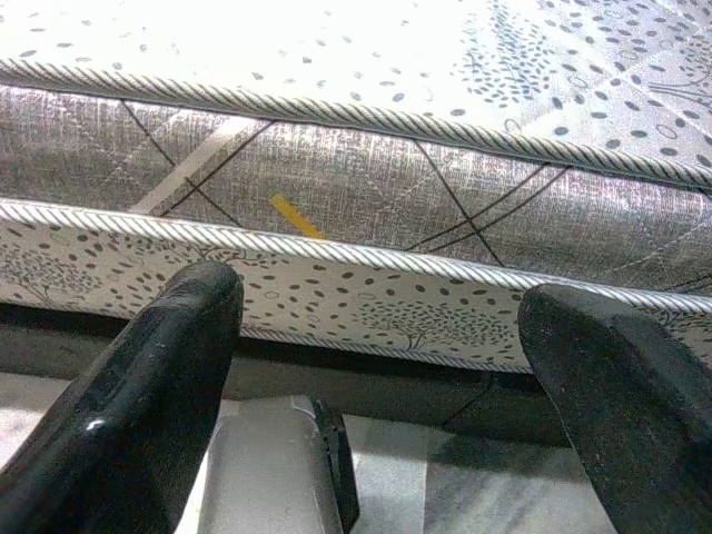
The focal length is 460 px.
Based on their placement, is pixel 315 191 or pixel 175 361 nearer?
pixel 175 361

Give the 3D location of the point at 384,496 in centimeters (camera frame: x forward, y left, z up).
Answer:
(49.0, -2.7, -24.9)

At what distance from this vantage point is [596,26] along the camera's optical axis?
10.35 inches

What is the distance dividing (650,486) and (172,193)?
215mm

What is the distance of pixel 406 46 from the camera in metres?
0.234

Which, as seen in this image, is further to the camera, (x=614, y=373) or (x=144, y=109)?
(x=144, y=109)

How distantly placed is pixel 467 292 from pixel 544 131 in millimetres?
90

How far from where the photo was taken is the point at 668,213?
20.8cm

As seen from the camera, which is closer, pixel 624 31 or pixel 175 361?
pixel 175 361

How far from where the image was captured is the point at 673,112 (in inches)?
8.97

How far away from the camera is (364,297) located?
0.268 m

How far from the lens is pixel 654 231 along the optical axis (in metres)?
0.211

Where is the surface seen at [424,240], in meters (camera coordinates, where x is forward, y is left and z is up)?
(0.225, -0.032, 0.013)

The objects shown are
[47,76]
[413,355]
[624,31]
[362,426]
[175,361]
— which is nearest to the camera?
[175,361]

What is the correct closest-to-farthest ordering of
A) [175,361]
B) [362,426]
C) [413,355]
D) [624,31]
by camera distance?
[175,361] < [624,31] < [413,355] < [362,426]

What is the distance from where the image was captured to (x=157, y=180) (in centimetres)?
21.6

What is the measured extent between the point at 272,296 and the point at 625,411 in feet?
0.757

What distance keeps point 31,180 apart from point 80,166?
3.0 centimetres

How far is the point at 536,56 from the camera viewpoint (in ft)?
0.791

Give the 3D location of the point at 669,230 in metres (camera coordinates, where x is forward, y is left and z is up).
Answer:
(0.210, -0.145, 0.017)

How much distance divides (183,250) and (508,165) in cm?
17.1

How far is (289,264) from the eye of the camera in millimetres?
243
